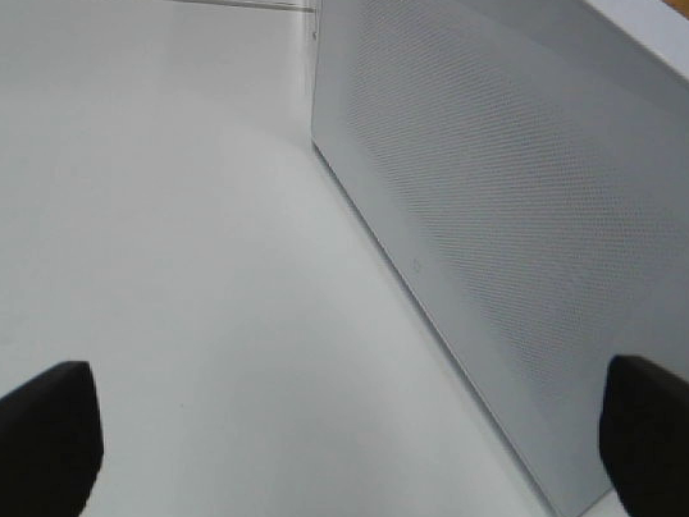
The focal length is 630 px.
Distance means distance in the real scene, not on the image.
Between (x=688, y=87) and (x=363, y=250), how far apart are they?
0.926 feet

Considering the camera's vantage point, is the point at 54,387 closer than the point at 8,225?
Yes

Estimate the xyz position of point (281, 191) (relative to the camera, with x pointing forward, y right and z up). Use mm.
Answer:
(496, -50, 53)

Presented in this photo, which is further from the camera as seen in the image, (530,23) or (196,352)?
(196,352)

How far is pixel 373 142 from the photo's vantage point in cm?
42.4

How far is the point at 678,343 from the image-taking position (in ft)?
0.782

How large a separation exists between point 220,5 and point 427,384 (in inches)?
18.38

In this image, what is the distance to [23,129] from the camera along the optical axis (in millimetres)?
519

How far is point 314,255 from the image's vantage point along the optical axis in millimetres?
456

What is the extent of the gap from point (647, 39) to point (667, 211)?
0.060 m

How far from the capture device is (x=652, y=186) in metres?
0.227

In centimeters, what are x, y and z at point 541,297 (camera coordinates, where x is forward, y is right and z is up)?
(30.6, 9.5, -1.9)

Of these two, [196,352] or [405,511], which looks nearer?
[405,511]

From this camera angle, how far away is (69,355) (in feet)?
1.290

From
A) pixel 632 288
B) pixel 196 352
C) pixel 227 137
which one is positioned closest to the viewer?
pixel 632 288

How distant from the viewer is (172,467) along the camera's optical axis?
0.354 meters

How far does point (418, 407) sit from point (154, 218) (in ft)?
0.772

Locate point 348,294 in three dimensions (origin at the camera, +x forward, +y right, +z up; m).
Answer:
(0.436, 0.003, -0.025)

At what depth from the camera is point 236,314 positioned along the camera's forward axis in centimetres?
42.1

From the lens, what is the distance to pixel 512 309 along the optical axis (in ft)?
1.083

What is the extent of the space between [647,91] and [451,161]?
5.28 inches

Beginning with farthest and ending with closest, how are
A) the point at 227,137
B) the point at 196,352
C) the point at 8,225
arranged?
1. the point at 227,137
2. the point at 8,225
3. the point at 196,352

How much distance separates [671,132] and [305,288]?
0.890ft
